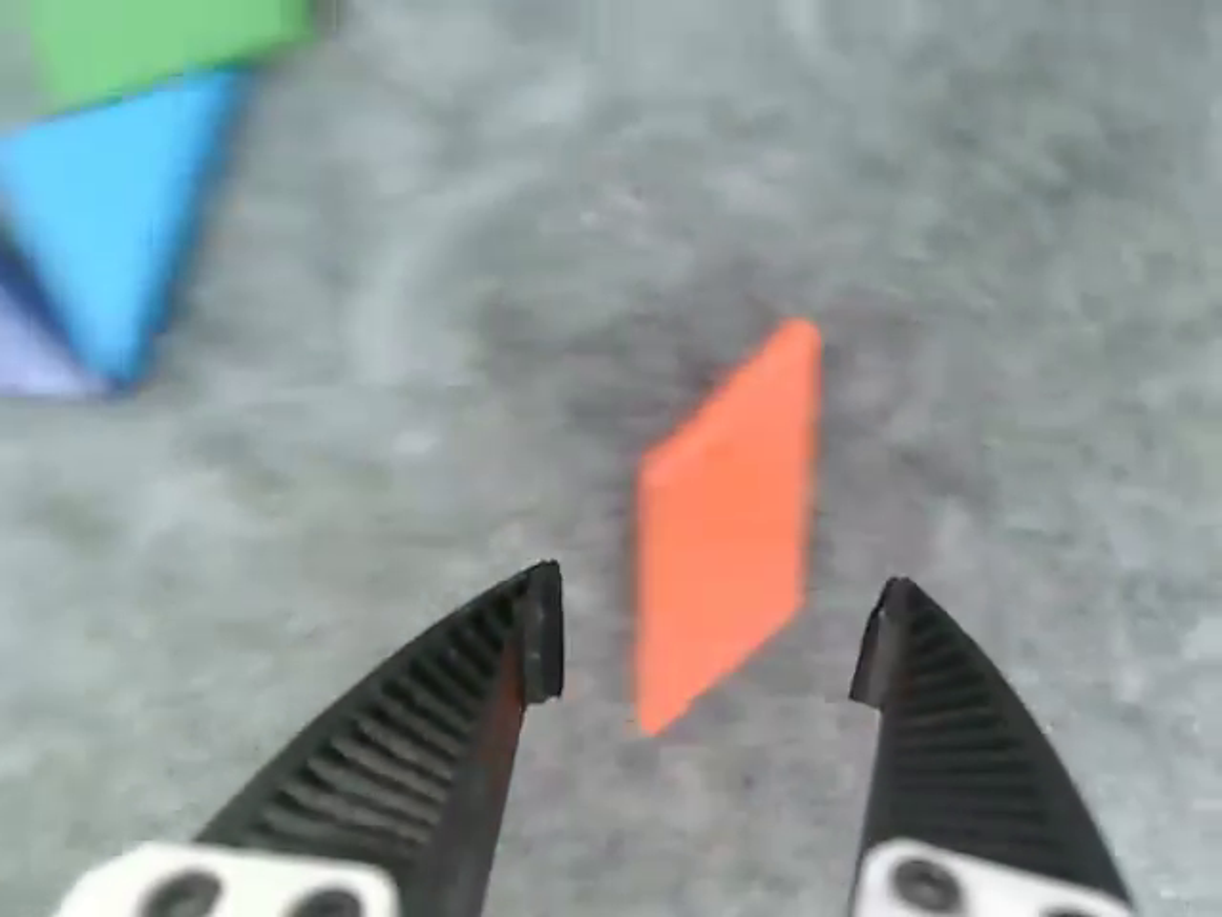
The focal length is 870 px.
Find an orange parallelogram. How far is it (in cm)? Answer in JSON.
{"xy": [726, 522], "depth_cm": 14.6}
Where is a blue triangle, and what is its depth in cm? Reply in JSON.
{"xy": [115, 191], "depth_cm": 12.2}
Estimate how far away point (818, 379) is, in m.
0.145
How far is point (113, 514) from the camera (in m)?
0.142
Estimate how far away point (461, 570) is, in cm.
15.0
